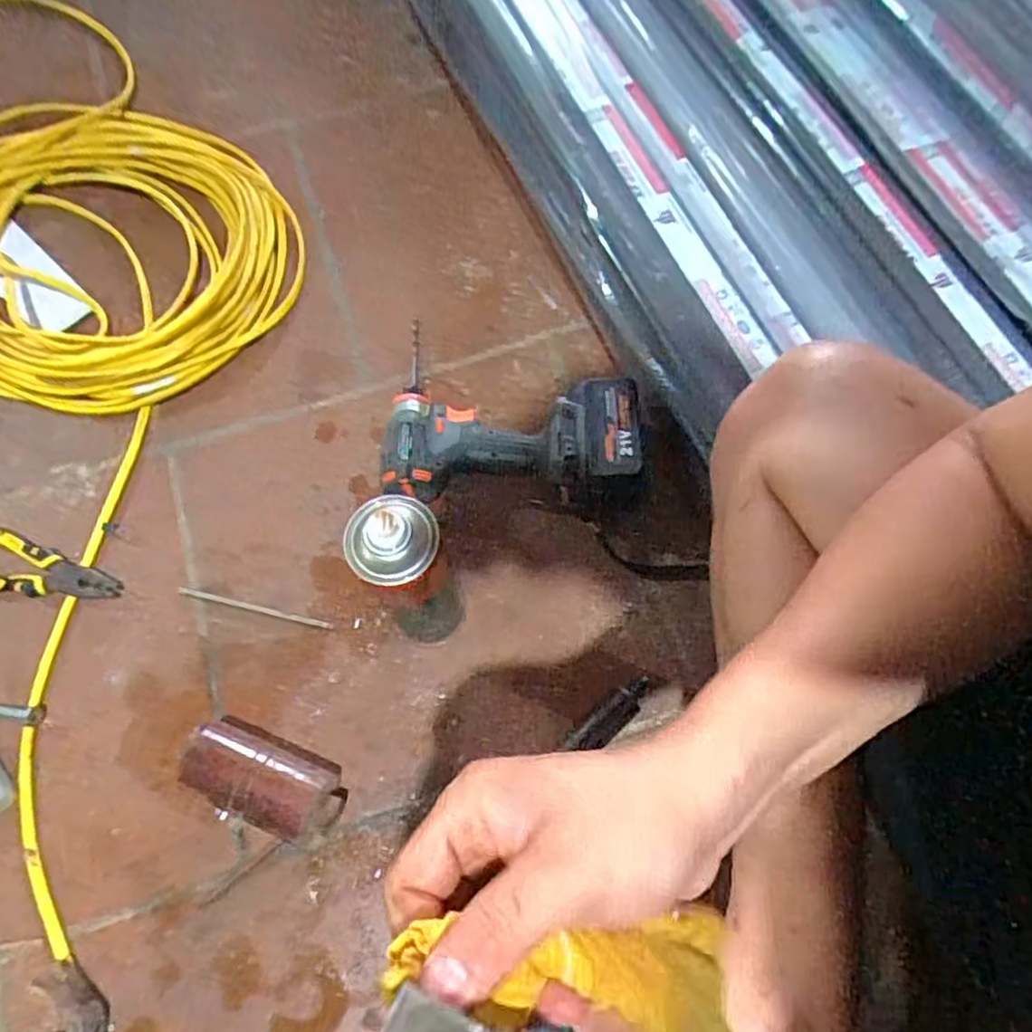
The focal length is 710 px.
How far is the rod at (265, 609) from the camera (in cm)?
65.7
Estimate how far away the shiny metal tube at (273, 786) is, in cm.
57.5
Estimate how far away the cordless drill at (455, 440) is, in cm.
66.8
